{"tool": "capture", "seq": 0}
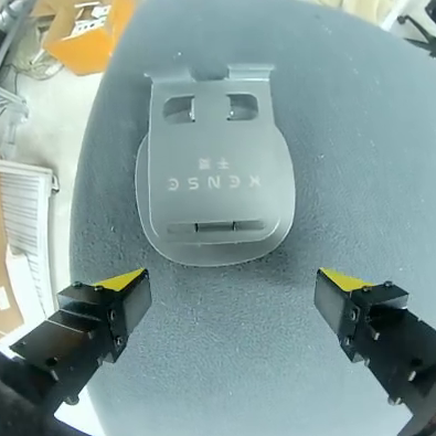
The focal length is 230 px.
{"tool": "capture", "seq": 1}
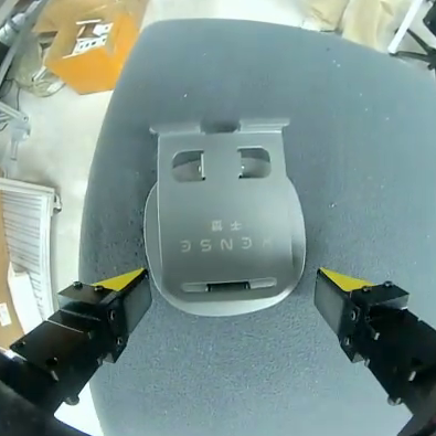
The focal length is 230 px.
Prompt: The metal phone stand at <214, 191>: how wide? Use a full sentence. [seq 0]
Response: The metal phone stand at <214, 191> is approximately 86 mm in width.

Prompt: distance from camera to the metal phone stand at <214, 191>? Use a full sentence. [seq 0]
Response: Measured from the camera, the metal phone stand at <214, 191> is 102 mm away.

